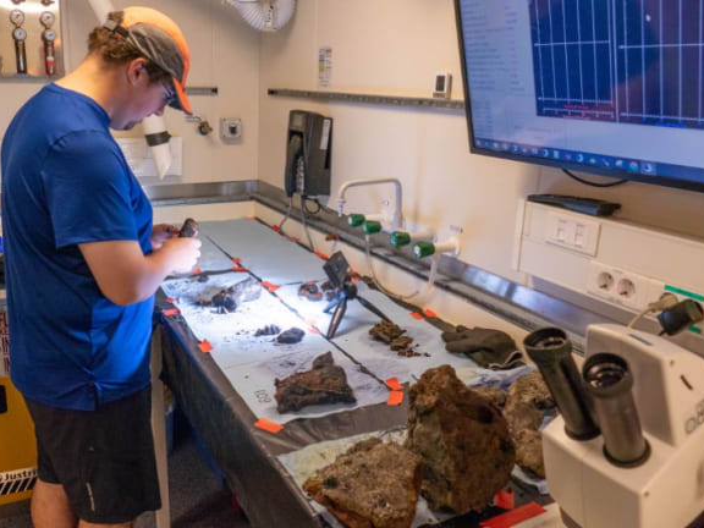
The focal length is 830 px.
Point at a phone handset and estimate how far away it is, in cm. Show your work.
Pixel: (293, 165)
Endpoints: (291, 196), (296, 135)
Size in the image = sqrt((296 - 291)^2 + (196 - 135)^2) = 61 px
Physical size: about 17.8 cm
Distance = focal length * physical size / size in the image = 830 * 17.8 / 61 = 242.2 cm
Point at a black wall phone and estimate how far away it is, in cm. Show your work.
Pixel: (308, 154)
Endpoints: (307, 196), (309, 111)
Size in the image = sqrt((309 - 307)^2 + (196 - 111)^2) = 85 px
Physical size: about 24.2 cm
Distance = focal length * physical size / size in the image = 830 * 24.2 / 85 = 236.3 cm
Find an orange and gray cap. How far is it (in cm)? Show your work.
Pixel: (158, 45)
Endpoints: (128, 7), (191, 113)
Size in the image = sqrt((191 - 128)^2 + (113 - 7)^2) = 123 px
Physical size: about 21.7 cm
Distance = focal length * physical size / size in the image = 830 * 21.7 / 123 = 146.4 cm
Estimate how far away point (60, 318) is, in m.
1.50
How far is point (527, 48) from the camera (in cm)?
150.8
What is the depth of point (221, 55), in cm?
273.7
